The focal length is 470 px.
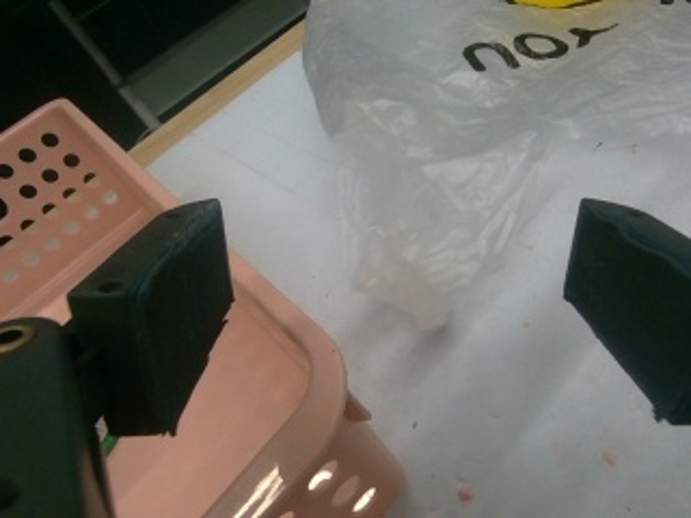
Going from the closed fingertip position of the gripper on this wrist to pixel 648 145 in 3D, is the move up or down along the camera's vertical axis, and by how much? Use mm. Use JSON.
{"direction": "up", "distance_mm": 47}

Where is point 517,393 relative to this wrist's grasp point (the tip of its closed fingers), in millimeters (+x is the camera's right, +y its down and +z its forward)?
(48, 52, 53)

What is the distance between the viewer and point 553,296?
0.176 metres

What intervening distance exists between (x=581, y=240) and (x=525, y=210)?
0.383ft

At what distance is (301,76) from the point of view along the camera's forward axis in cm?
37.7

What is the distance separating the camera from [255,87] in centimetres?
39.8

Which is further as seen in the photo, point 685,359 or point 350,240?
point 350,240

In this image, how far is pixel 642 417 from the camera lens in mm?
140

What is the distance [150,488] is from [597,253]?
0.613 feet

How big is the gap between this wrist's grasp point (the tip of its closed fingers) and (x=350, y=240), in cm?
13.2

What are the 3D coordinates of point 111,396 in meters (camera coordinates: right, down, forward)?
(-0.037, 0.022, 0.076)

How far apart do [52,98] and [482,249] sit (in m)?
1.629

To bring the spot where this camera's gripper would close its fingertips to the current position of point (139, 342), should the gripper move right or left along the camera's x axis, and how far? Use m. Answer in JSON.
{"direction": "left", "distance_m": 0.043}

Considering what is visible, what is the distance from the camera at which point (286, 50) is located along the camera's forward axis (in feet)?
1.534

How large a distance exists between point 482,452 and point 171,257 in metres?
0.121

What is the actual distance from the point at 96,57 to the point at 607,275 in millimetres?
1649

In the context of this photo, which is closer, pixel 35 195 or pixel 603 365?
pixel 603 365

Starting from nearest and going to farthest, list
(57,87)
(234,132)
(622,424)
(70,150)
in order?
1. (622,424)
2. (70,150)
3. (234,132)
4. (57,87)

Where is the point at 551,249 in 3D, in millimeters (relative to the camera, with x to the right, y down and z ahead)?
(86, -4, 190)

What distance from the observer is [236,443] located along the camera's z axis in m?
0.189

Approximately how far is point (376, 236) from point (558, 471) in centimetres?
13.1

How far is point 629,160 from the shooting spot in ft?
0.664

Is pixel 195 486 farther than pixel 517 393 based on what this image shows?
Yes

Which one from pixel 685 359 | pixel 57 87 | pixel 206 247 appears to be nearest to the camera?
pixel 685 359

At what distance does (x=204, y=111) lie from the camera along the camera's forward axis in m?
0.448

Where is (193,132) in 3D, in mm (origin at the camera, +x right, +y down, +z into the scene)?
(-122, -102, 386)

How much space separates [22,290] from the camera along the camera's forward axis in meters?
0.306
